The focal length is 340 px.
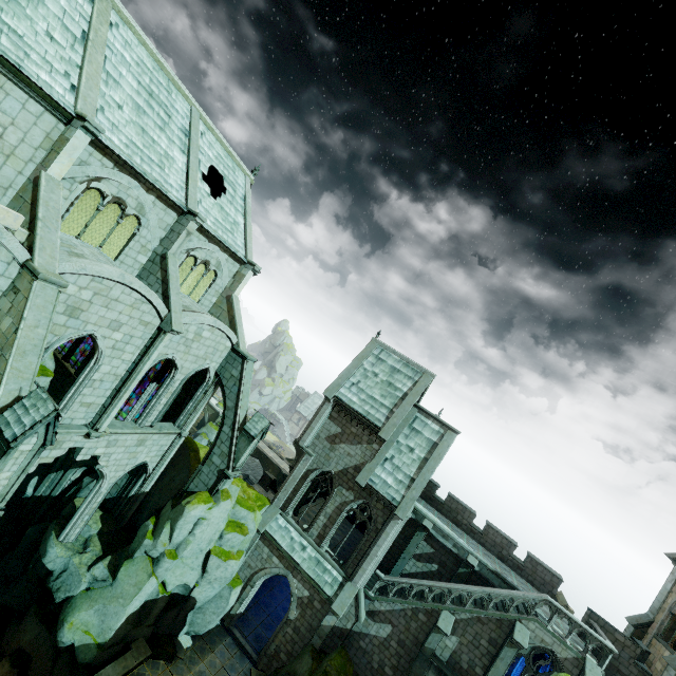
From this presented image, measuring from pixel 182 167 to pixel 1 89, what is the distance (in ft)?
26.2

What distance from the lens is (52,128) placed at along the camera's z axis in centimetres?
1240

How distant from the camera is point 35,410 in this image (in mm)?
9281

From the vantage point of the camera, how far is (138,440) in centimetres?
1903

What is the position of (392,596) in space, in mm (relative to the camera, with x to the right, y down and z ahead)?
(3360, 15950, 20875)

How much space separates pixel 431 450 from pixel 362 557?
7.97 metres

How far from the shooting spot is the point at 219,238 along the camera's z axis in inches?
803

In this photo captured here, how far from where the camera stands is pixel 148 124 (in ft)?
54.2

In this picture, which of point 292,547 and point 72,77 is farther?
point 292,547

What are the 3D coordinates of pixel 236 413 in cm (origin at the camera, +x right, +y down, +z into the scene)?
(-616, 456, 2042)

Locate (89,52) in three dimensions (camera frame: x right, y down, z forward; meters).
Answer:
(-10.00, -11.48, 13.59)

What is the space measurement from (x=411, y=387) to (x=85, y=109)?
73.6 feet

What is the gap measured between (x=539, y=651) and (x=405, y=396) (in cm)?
1521

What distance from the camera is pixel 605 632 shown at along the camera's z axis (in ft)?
63.8

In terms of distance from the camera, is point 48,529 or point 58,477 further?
point 58,477

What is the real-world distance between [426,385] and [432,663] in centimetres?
1587

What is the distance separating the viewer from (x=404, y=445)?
919 inches

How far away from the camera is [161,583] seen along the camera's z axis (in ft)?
59.4

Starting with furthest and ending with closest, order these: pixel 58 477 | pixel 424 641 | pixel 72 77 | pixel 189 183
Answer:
pixel 58 477
pixel 424 641
pixel 189 183
pixel 72 77

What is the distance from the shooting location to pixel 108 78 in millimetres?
14602

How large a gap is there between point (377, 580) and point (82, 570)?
16.6 metres

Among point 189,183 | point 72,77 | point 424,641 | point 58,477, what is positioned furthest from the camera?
point 58,477

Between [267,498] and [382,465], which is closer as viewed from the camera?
[382,465]
